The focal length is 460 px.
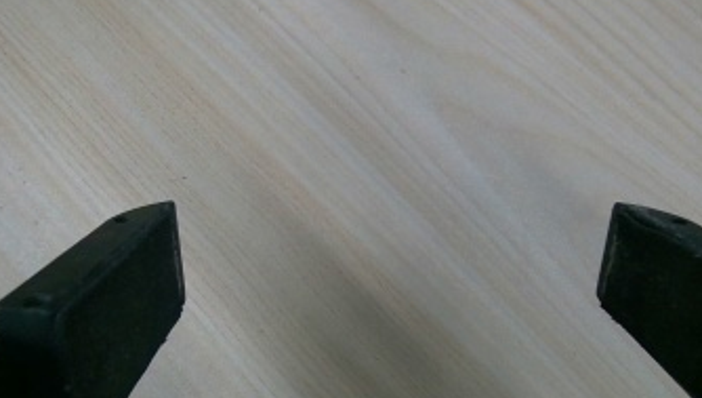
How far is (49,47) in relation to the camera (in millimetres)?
153

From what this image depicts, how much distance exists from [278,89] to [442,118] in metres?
0.056

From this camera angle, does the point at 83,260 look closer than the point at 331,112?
Yes

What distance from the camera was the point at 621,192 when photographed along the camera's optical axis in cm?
15.0

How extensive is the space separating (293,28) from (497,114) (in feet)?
0.249

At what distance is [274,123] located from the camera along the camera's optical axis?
0.150 meters

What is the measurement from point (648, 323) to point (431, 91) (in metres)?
0.097

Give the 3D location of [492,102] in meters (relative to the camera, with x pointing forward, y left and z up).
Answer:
(0.154, -0.048, 0.033)

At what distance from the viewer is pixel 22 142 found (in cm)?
14.5

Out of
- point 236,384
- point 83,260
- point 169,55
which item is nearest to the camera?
point 83,260

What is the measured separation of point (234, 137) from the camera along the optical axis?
148 millimetres

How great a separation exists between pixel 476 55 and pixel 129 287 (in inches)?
5.22

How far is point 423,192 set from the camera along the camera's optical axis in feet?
0.482

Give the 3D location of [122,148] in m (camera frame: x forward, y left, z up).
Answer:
(0.146, 0.073, 0.016)

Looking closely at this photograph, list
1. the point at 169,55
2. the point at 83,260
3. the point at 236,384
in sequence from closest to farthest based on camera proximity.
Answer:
the point at 83,260
the point at 236,384
the point at 169,55

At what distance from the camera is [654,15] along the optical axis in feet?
0.537

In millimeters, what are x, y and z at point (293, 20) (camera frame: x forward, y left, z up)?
(158, 20, 62)

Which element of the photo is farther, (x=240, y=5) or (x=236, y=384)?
(x=240, y=5)

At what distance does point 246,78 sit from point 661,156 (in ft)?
0.465

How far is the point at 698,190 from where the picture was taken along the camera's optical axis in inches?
5.94

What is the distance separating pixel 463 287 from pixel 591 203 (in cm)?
5.1

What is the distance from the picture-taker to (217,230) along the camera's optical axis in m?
0.142
